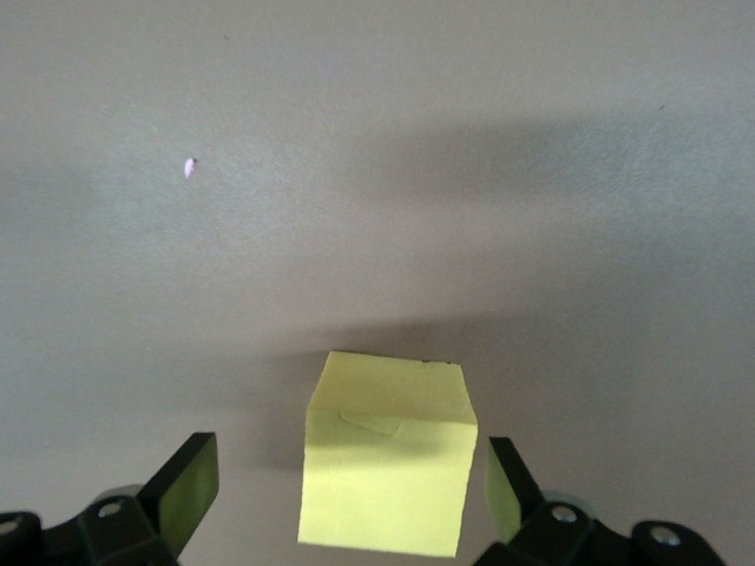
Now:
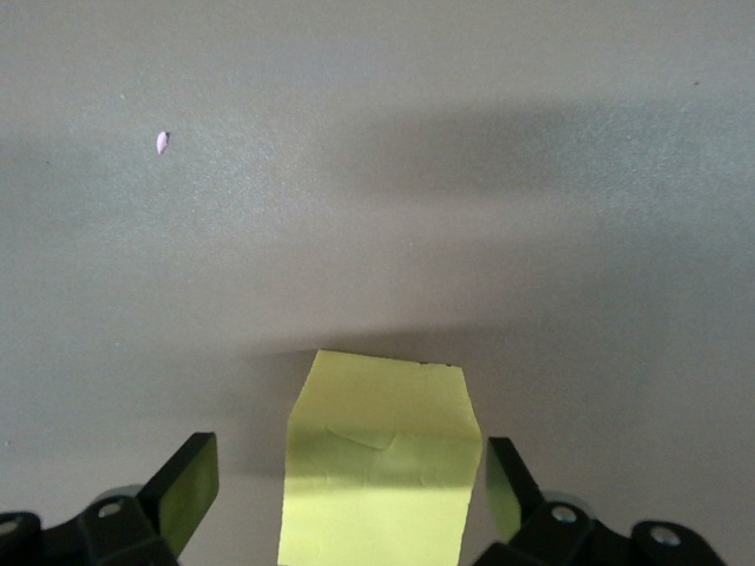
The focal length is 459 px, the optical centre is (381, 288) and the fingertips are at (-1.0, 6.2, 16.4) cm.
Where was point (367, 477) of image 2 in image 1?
[377, 460]
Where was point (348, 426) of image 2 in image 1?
[360, 416]
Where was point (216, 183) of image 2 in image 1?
[237, 202]
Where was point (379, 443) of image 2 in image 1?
[387, 429]
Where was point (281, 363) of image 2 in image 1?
[297, 364]
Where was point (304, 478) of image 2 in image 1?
[322, 462]
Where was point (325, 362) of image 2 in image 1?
[336, 362]
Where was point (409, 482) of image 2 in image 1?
[414, 464]
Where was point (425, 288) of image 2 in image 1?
[425, 293]
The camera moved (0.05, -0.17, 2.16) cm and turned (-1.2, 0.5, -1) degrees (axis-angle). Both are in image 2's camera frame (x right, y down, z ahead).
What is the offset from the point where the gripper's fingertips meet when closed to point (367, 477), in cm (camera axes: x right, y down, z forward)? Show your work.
In image 1: (377, 460)
Lens distortion: small
With the camera's turn undone = (377, 460) rotated by (1.2, -0.5, 1) degrees = (370, 449)
Parallax in y = 449 − 477 = -28 px
Pixels from centre = 449 − 288 = 161 px
Depth = (focal length × move down − pixels from centre × move ahead) ÷ parallax = (459 × (-0.17) − 161 × 2.16) ÷ (-28) = (-78.03 − 347.76) ÷ (-28) = -425.79 ÷ (-28) = 15.2 cm
Right of the camera = (x − centre x) × depth ÷ focal length = (367 − 381) × 15.2 ÷ 459 = -0.5 cm
Down from the camera = (y − centre y) × depth ÷ focal length = (477 − 288) × 15.2 ÷ 459 = 6.3 cm
From the fingertips = (right, down, depth) − fingertips = (-0.5, 6.3, 15.2) − (-1.0, 6.2, 16.4) = (0.5, 0.1, -1.2) cm
Between the fingers? yes
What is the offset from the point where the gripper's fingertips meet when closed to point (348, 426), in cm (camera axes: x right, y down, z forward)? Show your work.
In image 1: (360, 416)
Lens distortion: small
With the camera's turn undone = (360, 416) rotated by (1.2, -0.5, 1) degrees = (354, 405)
Parallax in y = 405 − 426 = -21 px
Pixels from centre = 405 − 288 = 117 px
Depth = (focal length × move down − pixels from centre × move ahead) ÷ parallax = (459 × (-0.17) − 117 × 2.16) ÷ (-21) = (-78.03 − 252.72) ÷ (-21) = -330.75 ÷ (-21) = 15.8 cm
Right of the camera = (x − centre x) × depth ÷ focal length = (348 − 381) × 15.8 ÷ 459 = -1.1 cm
Down from the camera = (y − centre y) × depth ÷ focal length = (426 − 288) × 15.8 ÷ 459 = 4.8 cm
From the fingertips = (right, down, depth) − fingertips = (-1.1, 4.8, 15.8) − (-1.0, 6.2, 16.4) = (-0.1, -1.4, -0.6) cm
Between the fingers? maybe
